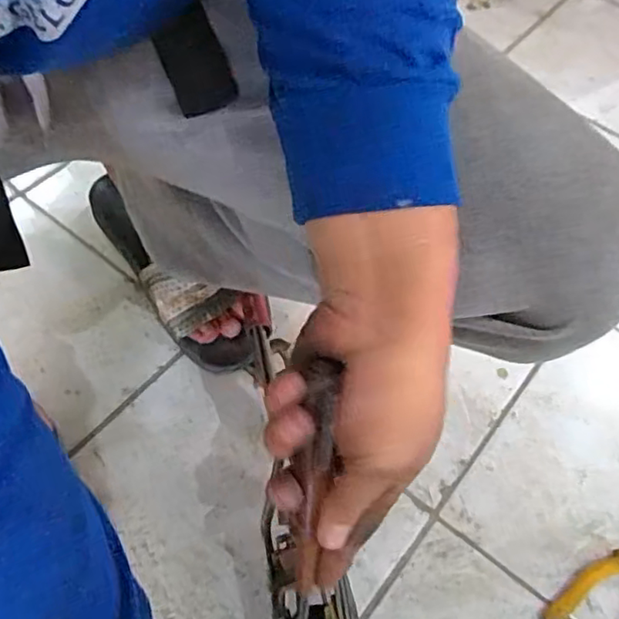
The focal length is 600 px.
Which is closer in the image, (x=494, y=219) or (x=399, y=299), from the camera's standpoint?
(x=399, y=299)

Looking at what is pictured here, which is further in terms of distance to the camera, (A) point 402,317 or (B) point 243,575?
(B) point 243,575

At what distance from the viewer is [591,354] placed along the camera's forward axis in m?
0.639

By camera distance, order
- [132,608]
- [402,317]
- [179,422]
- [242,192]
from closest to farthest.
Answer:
[402,317]
[132,608]
[242,192]
[179,422]

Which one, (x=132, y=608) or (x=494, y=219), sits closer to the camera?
(x=494, y=219)

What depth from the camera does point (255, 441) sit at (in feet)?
1.933

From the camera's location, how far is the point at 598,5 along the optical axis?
101.9 centimetres

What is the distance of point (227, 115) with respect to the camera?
1.129 feet

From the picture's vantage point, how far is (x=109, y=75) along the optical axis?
1.160ft

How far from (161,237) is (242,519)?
26.7 cm

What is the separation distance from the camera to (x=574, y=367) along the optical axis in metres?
0.623

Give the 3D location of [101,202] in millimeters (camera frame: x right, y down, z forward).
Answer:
(-231, -119, 684)

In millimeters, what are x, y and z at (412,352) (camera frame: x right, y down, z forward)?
(45, 19, 261)

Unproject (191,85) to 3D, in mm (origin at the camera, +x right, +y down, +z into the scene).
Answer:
(-65, -124, 339)

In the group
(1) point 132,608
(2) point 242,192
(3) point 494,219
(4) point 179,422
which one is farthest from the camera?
(4) point 179,422

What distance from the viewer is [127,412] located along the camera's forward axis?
0.595 metres

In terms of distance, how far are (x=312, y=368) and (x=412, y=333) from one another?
0.183 ft

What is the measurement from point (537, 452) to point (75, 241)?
560mm

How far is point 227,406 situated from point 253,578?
0.164 metres

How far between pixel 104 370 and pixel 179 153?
0.316 meters

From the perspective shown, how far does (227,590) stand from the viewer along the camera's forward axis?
0.514 meters

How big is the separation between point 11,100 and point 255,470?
0.371 meters

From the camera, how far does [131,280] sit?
2.246ft
